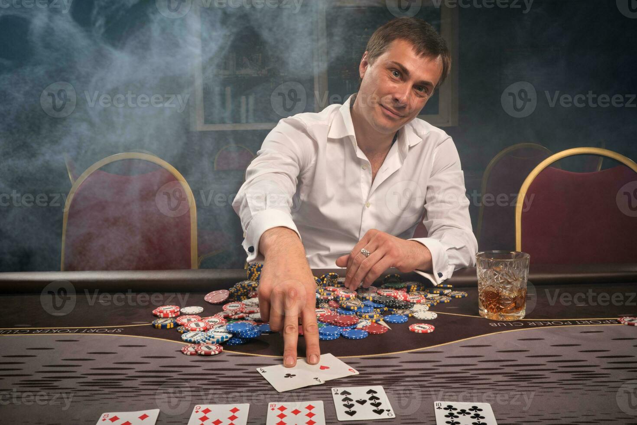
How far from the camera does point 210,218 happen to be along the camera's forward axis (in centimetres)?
371

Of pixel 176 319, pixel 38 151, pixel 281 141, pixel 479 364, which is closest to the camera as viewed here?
pixel 479 364

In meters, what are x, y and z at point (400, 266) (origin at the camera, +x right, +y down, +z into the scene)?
(0.22, 0.14, 1.31)

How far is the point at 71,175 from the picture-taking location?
3.58 meters

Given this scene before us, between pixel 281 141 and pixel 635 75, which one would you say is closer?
pixel 281 141

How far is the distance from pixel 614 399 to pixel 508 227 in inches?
115

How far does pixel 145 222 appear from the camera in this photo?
2.03m

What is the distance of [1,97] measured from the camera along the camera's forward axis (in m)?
3.54

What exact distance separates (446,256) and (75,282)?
1.02 m

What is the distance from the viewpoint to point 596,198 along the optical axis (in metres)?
2.03

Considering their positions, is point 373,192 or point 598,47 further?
point 598,47

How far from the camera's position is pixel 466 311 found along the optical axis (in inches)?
45.3

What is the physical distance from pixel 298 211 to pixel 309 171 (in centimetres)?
17

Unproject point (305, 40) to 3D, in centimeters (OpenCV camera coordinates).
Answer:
(-10, -129, 371)

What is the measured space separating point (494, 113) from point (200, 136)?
2.24m

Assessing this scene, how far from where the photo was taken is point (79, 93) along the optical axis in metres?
3.59

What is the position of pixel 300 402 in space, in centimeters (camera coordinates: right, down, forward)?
(-3, 28, 74)

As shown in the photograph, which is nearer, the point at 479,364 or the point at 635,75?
the point at 479,364

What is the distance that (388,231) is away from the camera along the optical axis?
1.97 m

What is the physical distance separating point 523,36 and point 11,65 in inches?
148

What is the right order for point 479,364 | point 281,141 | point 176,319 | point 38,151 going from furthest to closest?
point 38,151, point 281,141, point 176,319, point 479,364

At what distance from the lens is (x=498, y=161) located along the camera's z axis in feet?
11.5

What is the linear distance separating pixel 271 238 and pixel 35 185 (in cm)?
311
